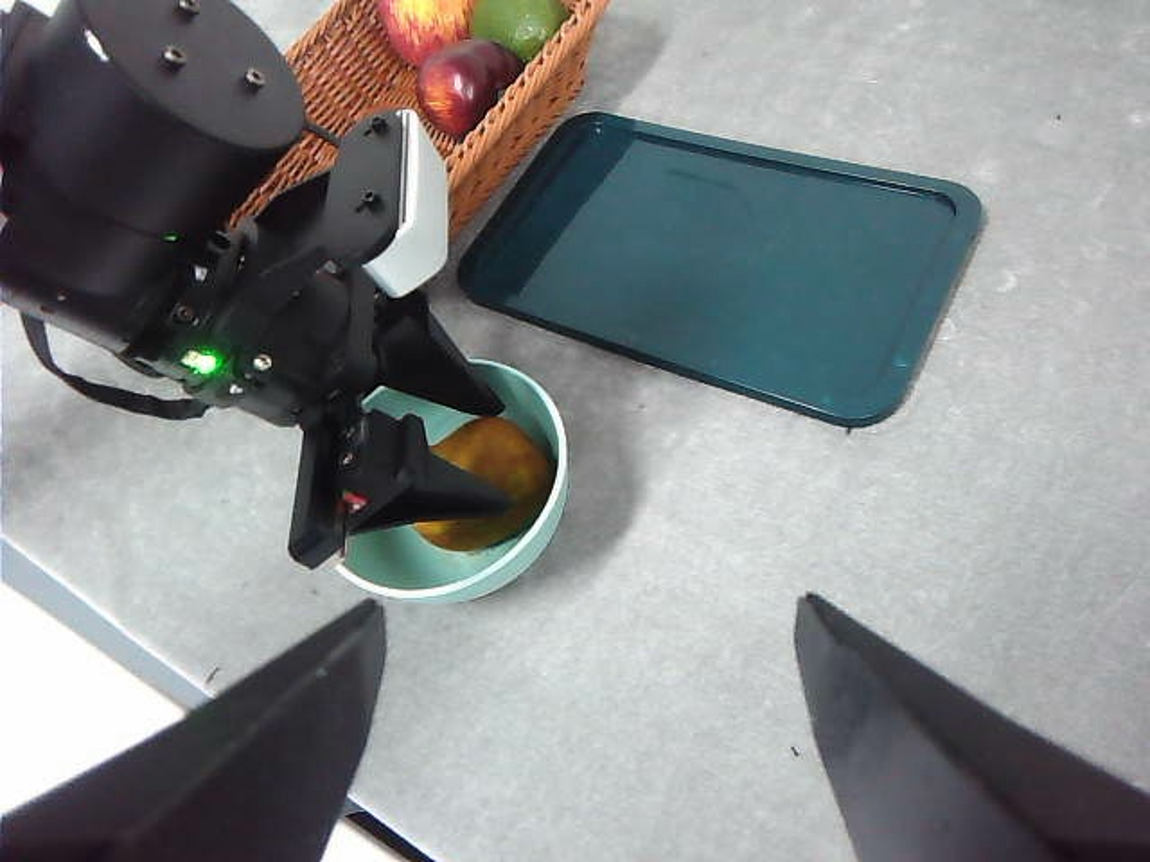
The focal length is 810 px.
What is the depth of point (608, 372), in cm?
43.6
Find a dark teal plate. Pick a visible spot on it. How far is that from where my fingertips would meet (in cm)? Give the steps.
Where the fingertips would meet: pixel (596, 623), depth: about 12.3 cm
Dark teal plate: pixel (717, 250), depth: about 45.8 cm
Forward = object depth - fingertip depth = 45.8 - 12.3 = 33.5 cm
Right of the fingertips: about 7.1 cm
Down from the fingertips: about -13.1 cm
Straight-line distance = sqrt(forward^2 + right^2 + down^2) = sqrt(33.5^2 + 7.1^2 + (-13.1)^2) = 36.7 cm
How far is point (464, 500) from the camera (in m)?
0.33
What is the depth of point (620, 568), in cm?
37.8
